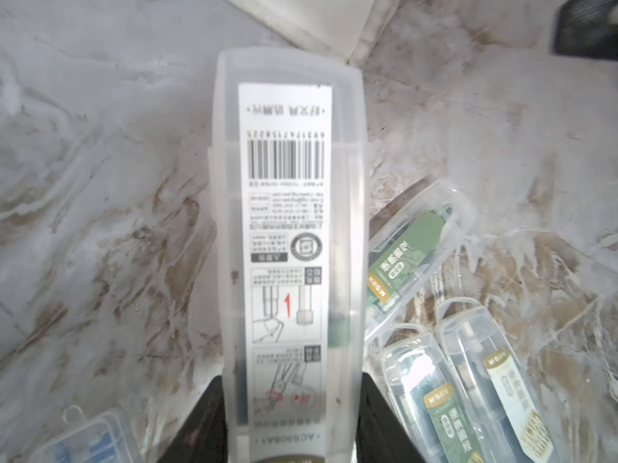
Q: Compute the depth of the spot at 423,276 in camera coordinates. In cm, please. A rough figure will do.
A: It's 19 centimetres away.
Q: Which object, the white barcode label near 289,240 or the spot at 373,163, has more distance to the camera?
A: The more distant is the spot at 373,163.
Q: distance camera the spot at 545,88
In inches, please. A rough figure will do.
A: Looks like 10 inches.
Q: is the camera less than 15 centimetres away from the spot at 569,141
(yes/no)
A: No.
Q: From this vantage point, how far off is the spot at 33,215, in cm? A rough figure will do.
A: I'd say 15 centimetres.
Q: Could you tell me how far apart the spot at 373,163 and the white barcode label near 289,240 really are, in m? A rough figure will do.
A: Just about 0.16 metres.
